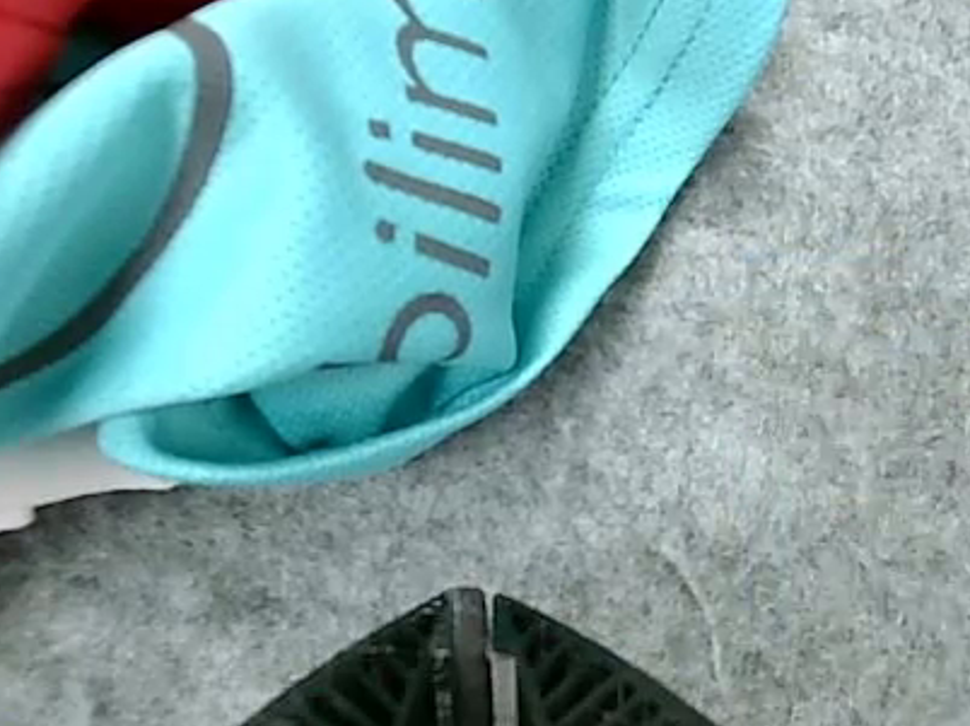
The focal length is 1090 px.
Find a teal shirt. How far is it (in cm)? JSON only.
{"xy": [346, 239], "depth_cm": 11.9}
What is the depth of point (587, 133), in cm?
16.6
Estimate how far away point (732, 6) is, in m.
0.157
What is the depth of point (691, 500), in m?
0.169
